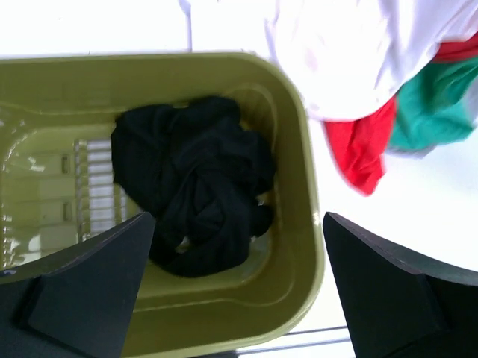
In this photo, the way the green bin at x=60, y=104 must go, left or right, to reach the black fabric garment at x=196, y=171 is right.
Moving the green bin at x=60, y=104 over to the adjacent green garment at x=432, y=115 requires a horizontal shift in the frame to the right.
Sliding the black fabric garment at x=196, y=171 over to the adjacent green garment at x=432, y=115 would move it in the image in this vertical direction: up.
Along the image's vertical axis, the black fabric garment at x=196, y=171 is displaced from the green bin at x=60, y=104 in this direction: down.
